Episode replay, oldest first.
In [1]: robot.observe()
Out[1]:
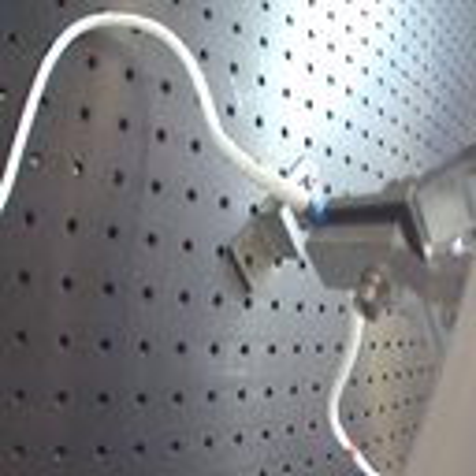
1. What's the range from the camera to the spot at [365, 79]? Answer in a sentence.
The camera sees the spot at [365, 79] at a depth of 354 mm.
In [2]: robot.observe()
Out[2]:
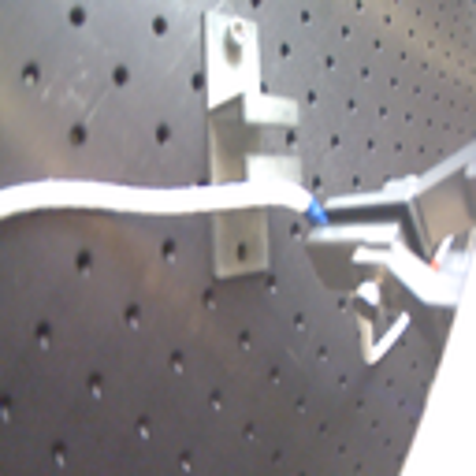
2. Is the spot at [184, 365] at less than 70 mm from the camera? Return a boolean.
False
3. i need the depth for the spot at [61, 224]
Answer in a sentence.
The depth of the spot at [61, 224] is 129 mm.
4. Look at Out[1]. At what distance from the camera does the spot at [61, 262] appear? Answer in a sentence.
From the look of it, the spot at [61, 262] is 200 mm from the camera.
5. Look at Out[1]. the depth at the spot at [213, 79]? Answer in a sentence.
Measured from the camera, the spot at [213, 79] is 257 mm away.
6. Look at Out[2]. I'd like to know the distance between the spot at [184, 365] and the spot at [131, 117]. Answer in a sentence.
The Euclidean distance from the spot at [184, 365] to the spot at [131, 117] measures 79 mm.
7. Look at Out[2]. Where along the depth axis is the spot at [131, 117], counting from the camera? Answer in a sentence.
The camera is separated from the spot at [131, 117] by 144 mm.
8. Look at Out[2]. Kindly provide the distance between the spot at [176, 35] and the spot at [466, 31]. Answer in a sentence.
A string stretched from the spot at [176, 35] to the spot at [466, 31] would measure 345 mm.
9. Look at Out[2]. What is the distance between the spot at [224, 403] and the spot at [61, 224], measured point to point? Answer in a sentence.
The straight-line distance between the spot at [224, 403] and the spot at [61, 224] is 92 mm.
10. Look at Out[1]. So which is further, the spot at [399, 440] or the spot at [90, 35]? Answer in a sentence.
Of the spot at [399, 440] and the spot at [90, 35], the more distant from the viewpoint is the spot at [399, 440].
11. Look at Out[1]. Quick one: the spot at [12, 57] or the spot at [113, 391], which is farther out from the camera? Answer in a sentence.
Comparing how far the spot at [113, 391] and the spot at [12, 57] are from the camera, the farther is the spot at [113, 391].
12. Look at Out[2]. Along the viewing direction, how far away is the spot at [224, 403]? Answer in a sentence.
The spot at [224, 403] sits 171 mm from the camera.
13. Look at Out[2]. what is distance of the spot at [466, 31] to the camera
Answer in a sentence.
The scene depth at the spot at [466, 31] is 348 mm.
